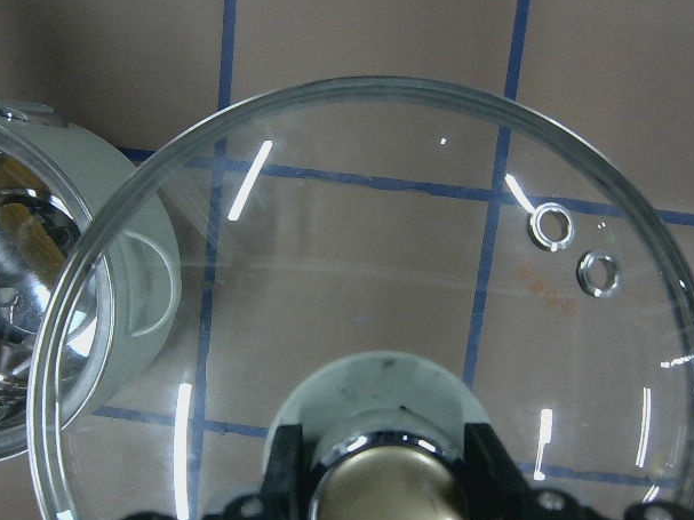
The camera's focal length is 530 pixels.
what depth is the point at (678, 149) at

16.9 in

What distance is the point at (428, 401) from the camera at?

5.9 in

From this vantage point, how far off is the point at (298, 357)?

18.5 in

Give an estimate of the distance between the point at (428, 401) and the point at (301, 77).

13.7 in

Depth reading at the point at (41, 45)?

17.4 in

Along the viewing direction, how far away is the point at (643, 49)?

16.5 in

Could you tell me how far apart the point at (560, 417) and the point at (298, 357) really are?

9.1 in

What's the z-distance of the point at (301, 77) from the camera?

17.2 in

